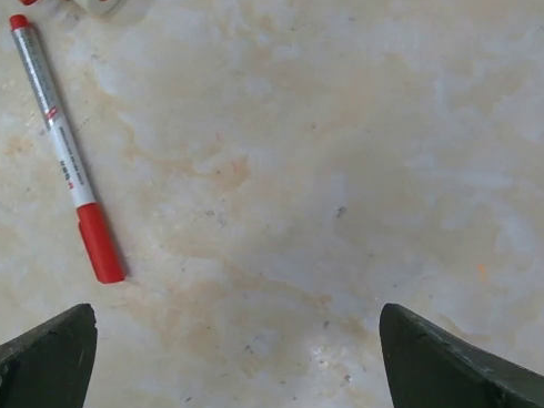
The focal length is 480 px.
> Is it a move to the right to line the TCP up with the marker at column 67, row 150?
no
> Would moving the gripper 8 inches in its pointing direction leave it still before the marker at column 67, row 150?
no
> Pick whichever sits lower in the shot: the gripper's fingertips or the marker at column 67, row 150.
the gripper's fingertips
